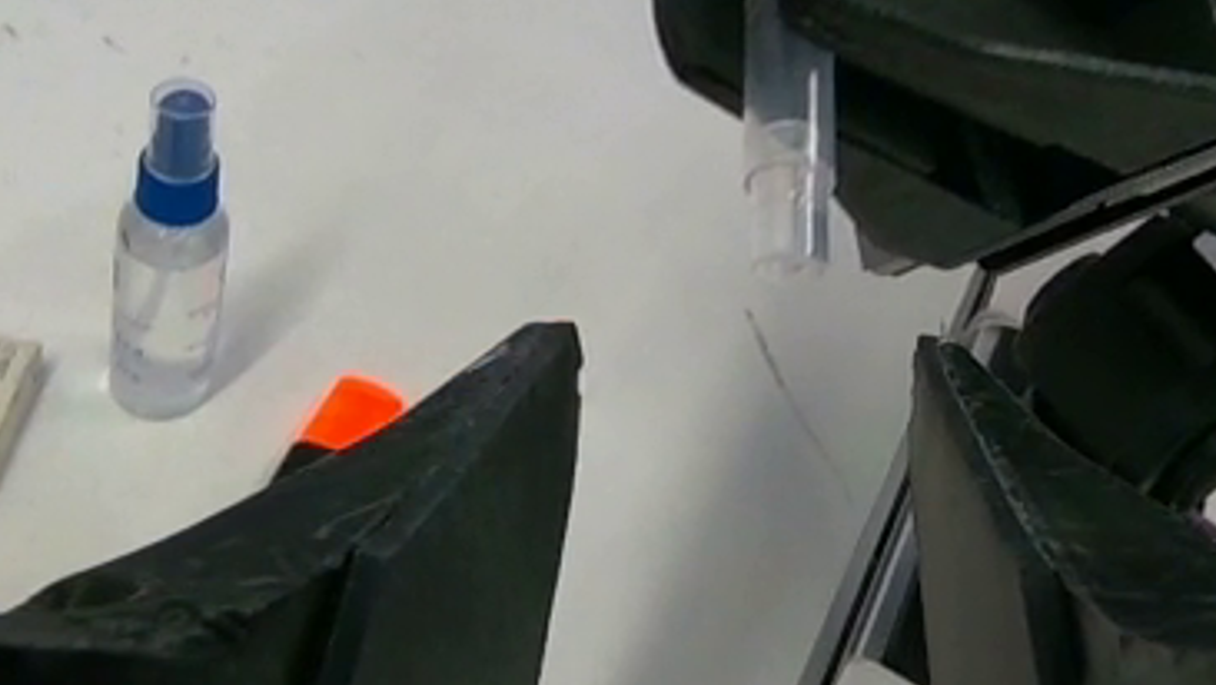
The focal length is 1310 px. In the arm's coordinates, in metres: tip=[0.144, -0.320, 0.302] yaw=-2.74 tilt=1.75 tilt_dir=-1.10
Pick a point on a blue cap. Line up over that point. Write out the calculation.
Blue cap: pixel (177, 167)
Spot straight below the gripper: (734, 367)
Error right in the picture ≈ -0.114 m
Error up in the picture ≈ 0.186 m
Picture right, in the arm's axes = (cos(yaw), sin(yaw)) = (cos(-2.74), sin(-2.74)) = (-0.920, -0.391)
Picture up, in the arm's axes = (-sin(yaw), cos(yaw)) = (0.391, -0.920)
Move = error right × picture right + error up × picture up = -0.114 × (-0.920, -0.391) + 0.186 × (0.391, -0.920) = (0.178, -0.127) m
New position = tip + move = (0.144, -0.320) + (0.178, -0.127) = (0.322, -0.447) m
Distance to move = √(0.178² + (-0.127)²) = 0.219 m
Lined up to begin with (within 0.02 m)? 0.219 ≥ 0.02, so no
